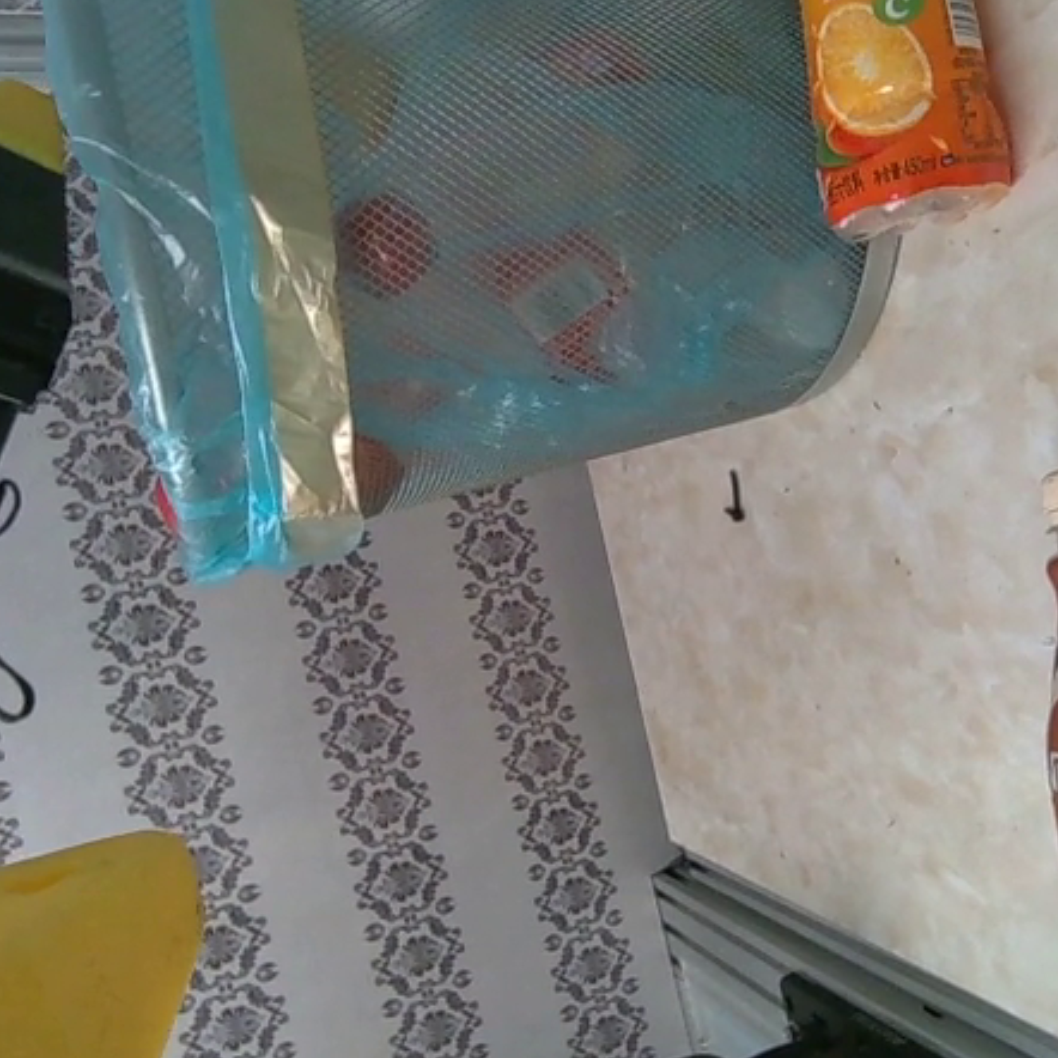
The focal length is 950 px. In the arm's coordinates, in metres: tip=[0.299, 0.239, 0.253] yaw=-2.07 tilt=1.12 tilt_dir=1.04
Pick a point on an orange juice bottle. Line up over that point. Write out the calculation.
Orange juice bottle: pixel (896, 82)
Going straight down, the gripper lands: right of the image
Offset right in the image ≈ -0.203 m
Offset up in the image ≈ 0.075 m
Image right, in the arm's axes = (cos(yaw), sin(yaw)) = (cos(-2.07), sin(-2.07)) = (-0.479, -0.878)
Image up, in the arm's axes = (-sin(yaw), cos(yaw)) = (0.878, -0.479)
Move = offset right × image right + offset up × image up = -0.203 × (-0.479, -0.878) + 0.075 × (0.878, -0.479) = (0.163, 0.142) m
Target = tip + move = (0.299, 0.239) + (0.163, 0.142) = (0.462, 0.381) m
Length of the move = √(0.163² + 0.142²) = 0.216 m
Lined up before moving (within 0.02 m)? 0.216 ≥ 0.02, so no
